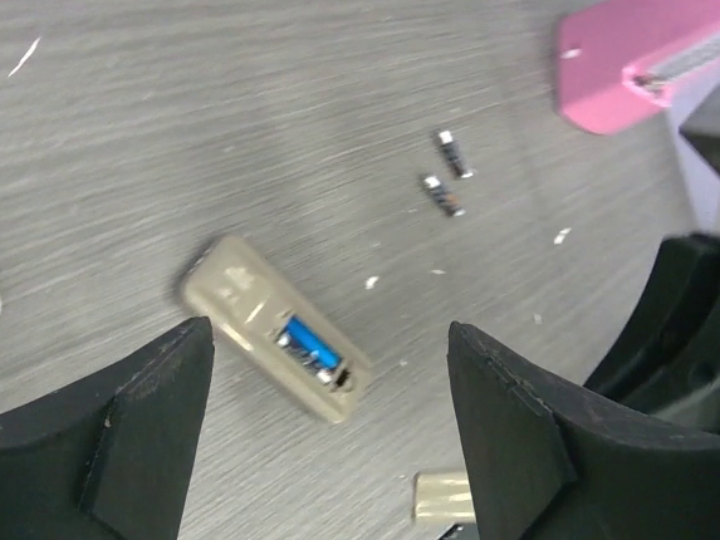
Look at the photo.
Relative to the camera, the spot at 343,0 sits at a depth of 39 centimetres.
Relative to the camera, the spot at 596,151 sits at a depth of 57 centimetres.
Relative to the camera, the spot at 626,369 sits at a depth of 22 centimetres.
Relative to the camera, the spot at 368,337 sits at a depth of 37 centimetres.
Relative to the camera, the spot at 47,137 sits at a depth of 27 centimetres.
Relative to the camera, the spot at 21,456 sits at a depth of 6 centimetres.
